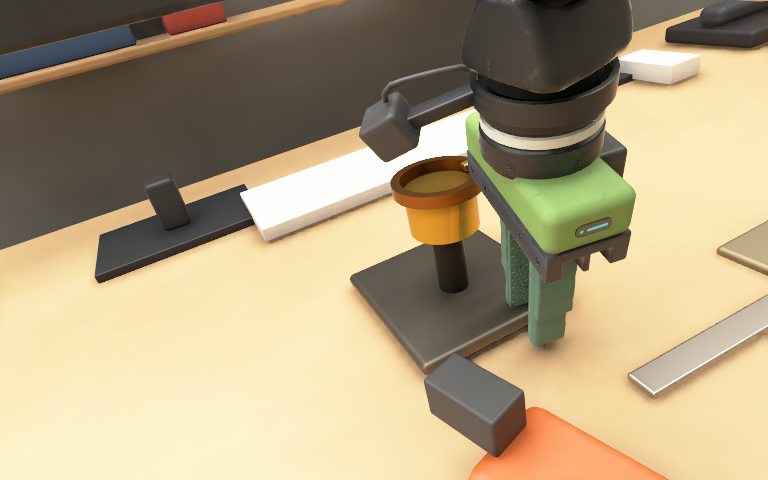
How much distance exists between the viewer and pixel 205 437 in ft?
1.17

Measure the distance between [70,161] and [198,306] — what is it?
56.4 cm

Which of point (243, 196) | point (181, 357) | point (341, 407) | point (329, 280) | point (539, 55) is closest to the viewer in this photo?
point (539, 55)

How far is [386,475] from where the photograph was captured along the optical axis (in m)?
0.30

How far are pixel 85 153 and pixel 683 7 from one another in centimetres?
151.0

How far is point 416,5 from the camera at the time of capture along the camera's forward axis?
1.03m

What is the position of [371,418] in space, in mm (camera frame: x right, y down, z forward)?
(-9, 123, 342)

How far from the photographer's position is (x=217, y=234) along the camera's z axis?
2.058 ft

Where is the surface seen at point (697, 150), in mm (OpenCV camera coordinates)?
(366, -104, 577)

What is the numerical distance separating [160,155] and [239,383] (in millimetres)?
681

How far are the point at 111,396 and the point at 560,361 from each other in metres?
0.36

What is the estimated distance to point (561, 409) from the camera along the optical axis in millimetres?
318

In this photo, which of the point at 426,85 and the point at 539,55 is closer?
the point at 539,55

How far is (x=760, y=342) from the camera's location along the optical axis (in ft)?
1.09

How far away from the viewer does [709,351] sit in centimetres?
32.6

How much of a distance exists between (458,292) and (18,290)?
21.96 inches

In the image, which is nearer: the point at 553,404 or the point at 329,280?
the point at 553,404

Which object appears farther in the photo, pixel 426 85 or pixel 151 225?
pixel 426 85

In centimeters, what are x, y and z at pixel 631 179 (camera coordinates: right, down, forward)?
(27.5, -6.7, 55.1)

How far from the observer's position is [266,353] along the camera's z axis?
0.42m

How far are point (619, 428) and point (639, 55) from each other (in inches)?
29.04

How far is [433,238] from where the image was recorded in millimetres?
375

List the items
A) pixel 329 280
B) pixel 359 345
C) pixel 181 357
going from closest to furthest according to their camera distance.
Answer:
pixel 359 345
pixel 181 357
pixel 329 280
